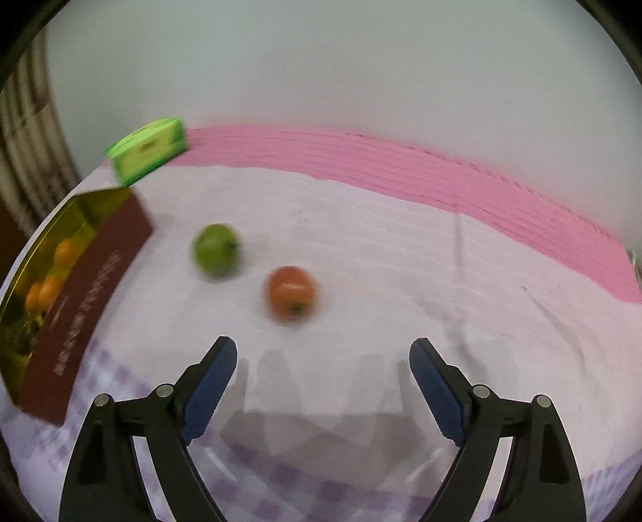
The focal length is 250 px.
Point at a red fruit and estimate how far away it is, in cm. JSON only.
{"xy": [292, 293], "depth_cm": 14.0}
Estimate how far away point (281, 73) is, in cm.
30.1
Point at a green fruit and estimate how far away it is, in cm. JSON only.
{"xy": [217, 249], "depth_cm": 16.0}
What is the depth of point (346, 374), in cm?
13.6
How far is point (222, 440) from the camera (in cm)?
10.9
